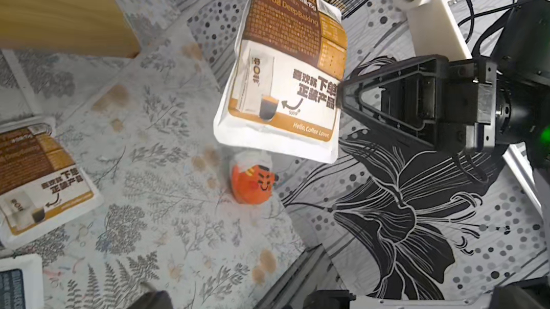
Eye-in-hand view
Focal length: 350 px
- Would the flat brown-orange pouch at (24, 177) need a longer hook than the raised brown-orange pouch at (286, 55) to pull it in to the camera?
= yes
- A lid slides in horizontally and hides the raised brown-orange pouch at (286, 55) only after hiding the flat brown-orange pouch at (24, 177). From which side of the image does it enter: right or left?
= left
- Coming at the flat brown-orange pouch at (24, 177) from the side opposite the gripper: is that from the left or right in the image?
= left
- If the camera faces along -z, as in OpenGL, which would have the smaller z coordinate, the raised brown-orange pouch at (286, 55) or the flat brown-orange pouch at (24, 177)?
= the flat brown-orange pouch
